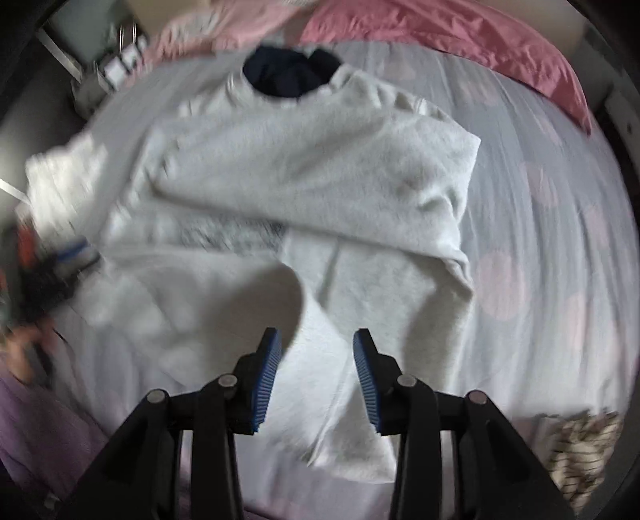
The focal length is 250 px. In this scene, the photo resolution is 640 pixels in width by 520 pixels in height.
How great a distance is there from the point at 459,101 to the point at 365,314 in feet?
1.13

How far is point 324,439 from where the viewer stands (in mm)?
167

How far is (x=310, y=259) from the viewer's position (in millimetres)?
236

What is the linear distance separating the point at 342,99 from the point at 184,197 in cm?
24.5

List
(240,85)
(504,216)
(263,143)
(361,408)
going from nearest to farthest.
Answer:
(361,408)
(504,216)
(263,143)
(240,85)

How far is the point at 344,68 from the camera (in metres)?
0.27

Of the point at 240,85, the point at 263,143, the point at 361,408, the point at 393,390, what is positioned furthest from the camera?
the point at 240,85

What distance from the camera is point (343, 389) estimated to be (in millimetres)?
179

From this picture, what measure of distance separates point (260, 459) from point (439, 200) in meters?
0.30

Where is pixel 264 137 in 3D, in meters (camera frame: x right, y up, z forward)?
(-0.062, 0.151, 0.263)

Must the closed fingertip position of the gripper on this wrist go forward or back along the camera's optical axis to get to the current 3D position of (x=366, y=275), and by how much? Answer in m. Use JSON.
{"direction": "forward", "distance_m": 0.087}

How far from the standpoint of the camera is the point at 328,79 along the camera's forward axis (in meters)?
0.28

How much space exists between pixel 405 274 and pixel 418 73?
0.36 m

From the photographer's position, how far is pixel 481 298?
18.2 centimetres

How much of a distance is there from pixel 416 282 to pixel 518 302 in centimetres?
11.2

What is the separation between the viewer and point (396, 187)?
0.655 ft

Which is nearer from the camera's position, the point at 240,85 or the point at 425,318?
the point at 425,318

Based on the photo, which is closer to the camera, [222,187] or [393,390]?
[393,390]

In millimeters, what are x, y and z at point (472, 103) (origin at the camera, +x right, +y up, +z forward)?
(242, 246, 258)

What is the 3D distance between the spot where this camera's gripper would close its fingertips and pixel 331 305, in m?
0.09

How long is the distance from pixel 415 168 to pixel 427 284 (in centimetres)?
10.5

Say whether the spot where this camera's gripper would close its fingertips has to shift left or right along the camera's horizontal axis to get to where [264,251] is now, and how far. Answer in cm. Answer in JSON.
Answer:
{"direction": "left", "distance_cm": 5.5}

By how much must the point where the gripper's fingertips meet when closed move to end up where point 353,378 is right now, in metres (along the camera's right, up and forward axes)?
(0.030, -0.060, 0.055)

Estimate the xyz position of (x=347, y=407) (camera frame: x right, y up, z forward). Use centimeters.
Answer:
(2.6, -12.1, 17.5)

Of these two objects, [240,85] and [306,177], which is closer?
[306,177]

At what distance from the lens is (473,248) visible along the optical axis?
197 millimetres

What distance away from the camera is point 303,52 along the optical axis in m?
0.30
